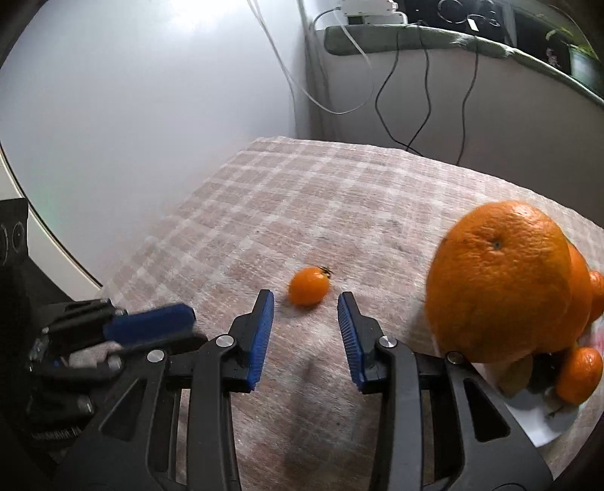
For pixel (341, 250) and the big orange at (498, 286), whose distance to the camera is larger?
Answer:
Pixel (341, 250).
Find the depth of pixel (340, 378). A rough figure will do.
Answer:
~12 cm.
How far away from the viewer does the small fruit at (308, 285) sit? A rough figure will do.
Answer:
~15 cm.
